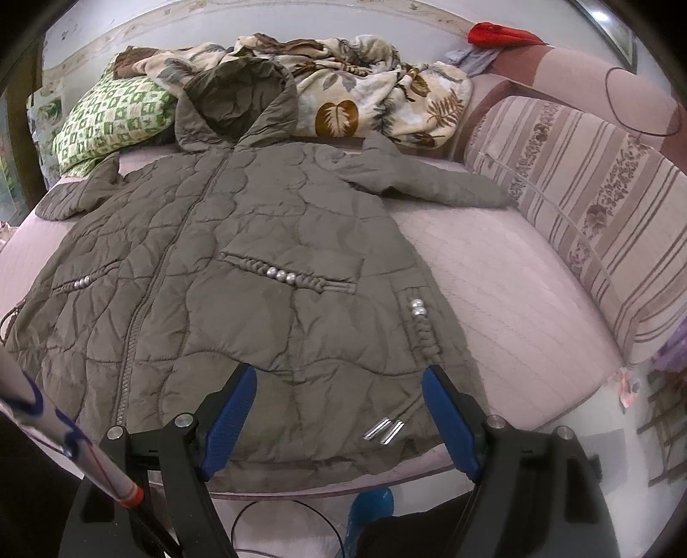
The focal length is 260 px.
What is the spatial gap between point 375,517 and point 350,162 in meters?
0.663

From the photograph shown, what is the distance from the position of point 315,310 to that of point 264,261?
0.248 ft

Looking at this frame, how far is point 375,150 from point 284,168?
6.40 inches

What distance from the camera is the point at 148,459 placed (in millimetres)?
53

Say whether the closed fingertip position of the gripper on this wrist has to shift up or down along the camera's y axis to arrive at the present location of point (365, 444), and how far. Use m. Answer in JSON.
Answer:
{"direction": "down", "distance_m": 0.057}

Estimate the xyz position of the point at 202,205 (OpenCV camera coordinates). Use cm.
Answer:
(-19.3, -12.7, 32.0)

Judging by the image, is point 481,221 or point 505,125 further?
point 505,125

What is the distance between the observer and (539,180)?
0.438m

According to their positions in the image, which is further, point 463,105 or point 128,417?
point 463,105

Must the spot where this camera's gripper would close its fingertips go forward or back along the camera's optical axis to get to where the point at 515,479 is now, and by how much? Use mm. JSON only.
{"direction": "back", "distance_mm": 85}

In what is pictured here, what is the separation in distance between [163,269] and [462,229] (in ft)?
1.435

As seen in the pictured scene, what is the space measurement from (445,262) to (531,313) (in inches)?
5.73

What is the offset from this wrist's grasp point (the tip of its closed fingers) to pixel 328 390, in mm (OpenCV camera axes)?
(-8, 27, 41)

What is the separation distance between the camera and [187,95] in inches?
15.15

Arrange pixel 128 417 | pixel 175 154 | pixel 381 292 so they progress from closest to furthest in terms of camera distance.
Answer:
1. pixel 128 417
2. pixel 381 292
3. pixel 175 154

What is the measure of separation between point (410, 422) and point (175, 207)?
384 millimetres

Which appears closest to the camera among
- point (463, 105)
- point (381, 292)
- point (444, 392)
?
point (444, 392)

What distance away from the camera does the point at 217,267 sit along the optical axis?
233 mm

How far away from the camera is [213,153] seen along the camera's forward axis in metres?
0.455

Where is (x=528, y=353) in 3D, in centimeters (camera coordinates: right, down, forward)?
(22.3, 6.7, 24.9)

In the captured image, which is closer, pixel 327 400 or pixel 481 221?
pixel 327 400

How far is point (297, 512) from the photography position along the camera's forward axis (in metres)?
0.420

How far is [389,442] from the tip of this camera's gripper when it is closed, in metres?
0.064

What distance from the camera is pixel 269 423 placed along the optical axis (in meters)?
0.149

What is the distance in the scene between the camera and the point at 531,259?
38.1 cm

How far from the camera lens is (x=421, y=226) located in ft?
1.285

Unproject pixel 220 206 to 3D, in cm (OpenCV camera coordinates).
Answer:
(-16.1, -12.2, 31.9)
